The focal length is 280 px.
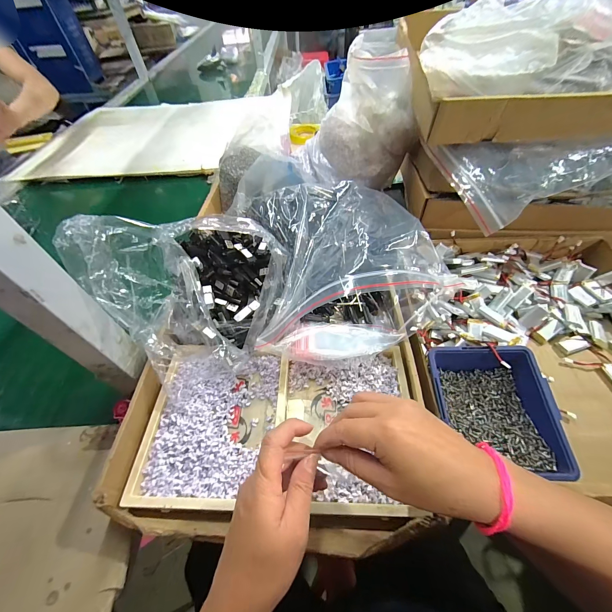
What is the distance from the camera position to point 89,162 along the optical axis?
885 mm

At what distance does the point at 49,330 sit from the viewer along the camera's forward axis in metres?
0.27

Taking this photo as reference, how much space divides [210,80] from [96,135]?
0.91 m

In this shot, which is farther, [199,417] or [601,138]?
[601,138]

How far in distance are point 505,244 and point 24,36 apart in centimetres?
256.0

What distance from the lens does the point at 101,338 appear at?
30.8 centimetres

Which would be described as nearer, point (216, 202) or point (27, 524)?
point (27, 524)

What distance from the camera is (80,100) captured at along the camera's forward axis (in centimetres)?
179.1

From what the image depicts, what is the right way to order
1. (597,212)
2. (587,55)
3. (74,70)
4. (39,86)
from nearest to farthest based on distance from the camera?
(587,55)
(597,212)
(39,86)
(74,70)

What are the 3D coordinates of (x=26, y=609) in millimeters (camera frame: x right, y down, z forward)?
(-275, 298, 276)

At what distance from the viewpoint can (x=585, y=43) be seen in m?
0.35

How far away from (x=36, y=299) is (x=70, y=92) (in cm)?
238.0

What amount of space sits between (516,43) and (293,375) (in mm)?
546

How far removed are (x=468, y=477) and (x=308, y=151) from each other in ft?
2.10

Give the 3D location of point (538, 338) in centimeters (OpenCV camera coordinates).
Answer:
(34.1, 4.8, 41.3)

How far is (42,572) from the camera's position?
0.29m

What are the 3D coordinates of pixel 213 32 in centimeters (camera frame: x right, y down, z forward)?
(-58.5, -173.4, 178.3)

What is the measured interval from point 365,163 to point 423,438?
49.9 cm

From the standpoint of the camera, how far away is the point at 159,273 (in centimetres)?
36.2

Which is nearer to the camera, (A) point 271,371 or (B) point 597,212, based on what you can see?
(A) point 271,371

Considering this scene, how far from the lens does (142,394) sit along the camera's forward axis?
1.143 ft

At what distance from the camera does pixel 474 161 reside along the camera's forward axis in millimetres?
406

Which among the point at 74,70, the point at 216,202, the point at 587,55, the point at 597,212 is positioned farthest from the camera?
the point at 74,70
